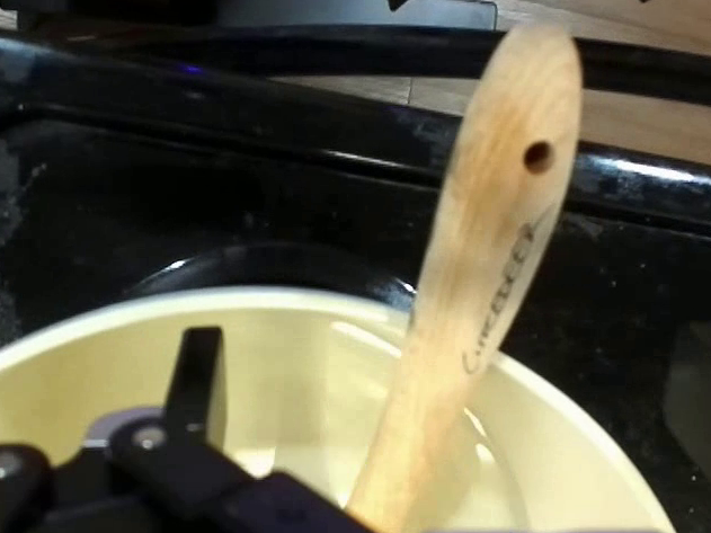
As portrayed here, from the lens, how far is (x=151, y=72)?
28.4 cm

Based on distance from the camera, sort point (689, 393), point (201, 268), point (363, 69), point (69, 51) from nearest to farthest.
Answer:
1. point (689, 393)
2. point (69, 51)
3. point (201, 268)
4. point (363, 69)

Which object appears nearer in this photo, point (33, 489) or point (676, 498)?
point (33, 489)

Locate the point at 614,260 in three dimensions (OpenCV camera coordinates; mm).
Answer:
(102, -2, 336)

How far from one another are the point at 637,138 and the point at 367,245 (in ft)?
3.632

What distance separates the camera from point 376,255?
1.032 ft

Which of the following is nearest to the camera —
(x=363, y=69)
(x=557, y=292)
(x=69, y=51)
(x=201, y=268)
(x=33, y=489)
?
(x=33, y=489)

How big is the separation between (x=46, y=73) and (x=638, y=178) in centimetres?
22.4

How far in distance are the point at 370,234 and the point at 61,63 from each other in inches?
4.94

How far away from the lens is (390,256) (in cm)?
31.6

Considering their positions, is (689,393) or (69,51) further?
(69,51)

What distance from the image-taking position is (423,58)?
381 millimetres

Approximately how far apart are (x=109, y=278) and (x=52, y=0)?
87.5cm

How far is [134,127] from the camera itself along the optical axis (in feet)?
0.940

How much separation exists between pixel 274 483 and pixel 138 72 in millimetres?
219

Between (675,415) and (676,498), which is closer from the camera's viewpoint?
(675,415)

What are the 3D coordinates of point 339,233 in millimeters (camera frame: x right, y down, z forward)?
(-6, -12, 310)

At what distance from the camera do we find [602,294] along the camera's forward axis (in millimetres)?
337

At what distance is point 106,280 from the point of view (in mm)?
293

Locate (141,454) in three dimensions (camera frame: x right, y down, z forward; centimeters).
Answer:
(-2.9, 2.5, 10.9)

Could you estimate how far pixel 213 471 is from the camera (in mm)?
103

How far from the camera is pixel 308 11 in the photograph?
1.130 m

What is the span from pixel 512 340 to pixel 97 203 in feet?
0.549
